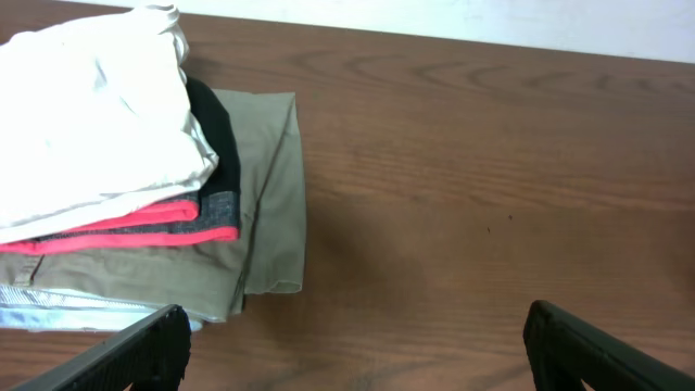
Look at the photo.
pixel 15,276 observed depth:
27 cm
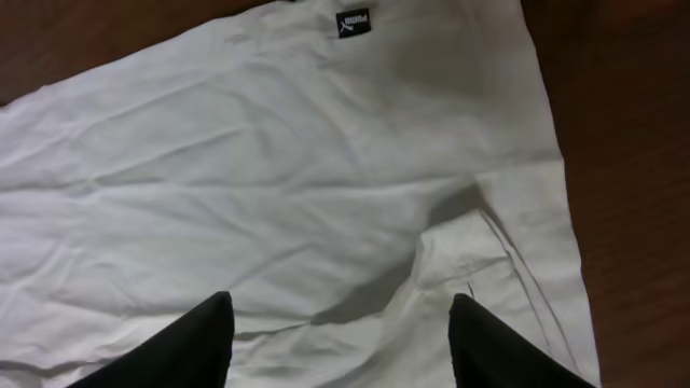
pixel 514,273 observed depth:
18 cm
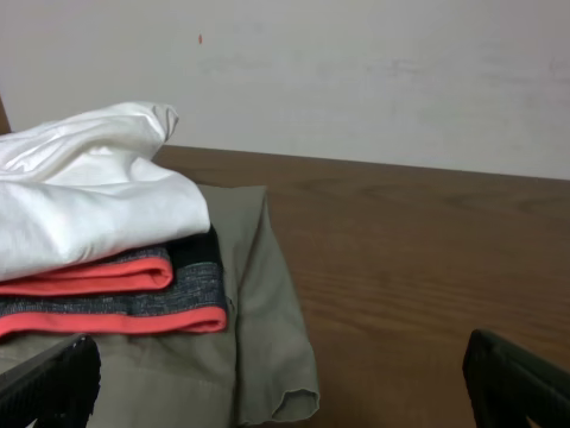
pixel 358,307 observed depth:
34 cm
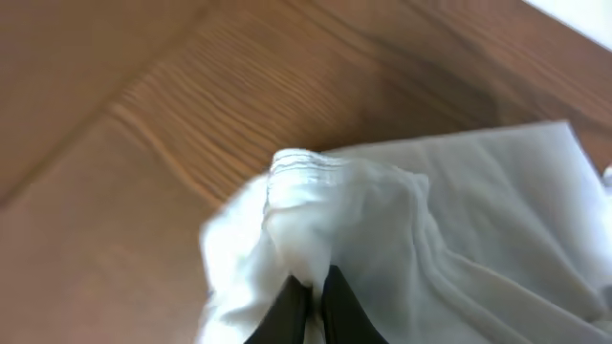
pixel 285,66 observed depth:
30 cm
